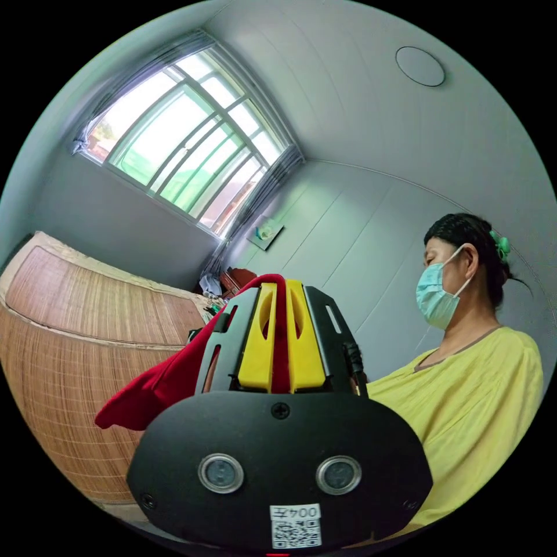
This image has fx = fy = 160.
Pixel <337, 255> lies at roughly 1.8 m from the camera.
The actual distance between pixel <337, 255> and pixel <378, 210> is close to 0.8 m.
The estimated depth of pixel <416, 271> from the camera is 1.4 m.
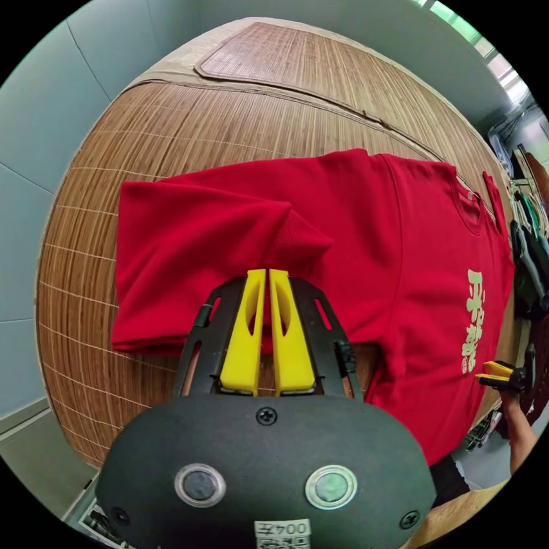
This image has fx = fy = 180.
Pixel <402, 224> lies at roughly 0.2 m from the camera.
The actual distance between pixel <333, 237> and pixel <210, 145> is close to 0.2 m.
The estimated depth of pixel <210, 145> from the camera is 0.2 m.
